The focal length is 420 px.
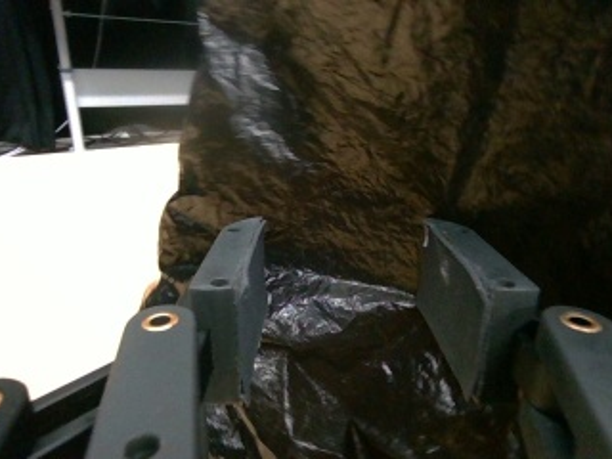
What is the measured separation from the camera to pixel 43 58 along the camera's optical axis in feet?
5.020

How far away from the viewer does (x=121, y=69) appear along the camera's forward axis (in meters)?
1.610

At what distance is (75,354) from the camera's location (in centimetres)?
23.2

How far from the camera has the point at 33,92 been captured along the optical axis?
5.081ft

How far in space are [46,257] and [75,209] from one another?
67mm

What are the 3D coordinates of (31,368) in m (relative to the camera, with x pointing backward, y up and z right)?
(-0.220, -0.075, -0.148)

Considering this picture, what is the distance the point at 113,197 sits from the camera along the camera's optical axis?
37.4 centimetres

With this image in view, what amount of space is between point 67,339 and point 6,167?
0.817 feet

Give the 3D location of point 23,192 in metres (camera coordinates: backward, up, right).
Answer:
(-0.362, 0.033, -0.251)

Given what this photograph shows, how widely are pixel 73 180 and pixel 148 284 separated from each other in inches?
6.81

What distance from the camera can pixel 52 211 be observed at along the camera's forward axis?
344 millimetres

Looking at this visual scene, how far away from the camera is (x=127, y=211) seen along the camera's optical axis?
0.360 metres

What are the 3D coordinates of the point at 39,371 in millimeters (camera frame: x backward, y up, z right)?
(-220, -77, -144)

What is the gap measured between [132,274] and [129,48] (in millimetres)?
1698

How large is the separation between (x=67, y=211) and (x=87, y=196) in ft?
0.090

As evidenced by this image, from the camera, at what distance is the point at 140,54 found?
1.706 metres

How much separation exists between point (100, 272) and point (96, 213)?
0.263 ft

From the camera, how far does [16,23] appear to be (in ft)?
4.686
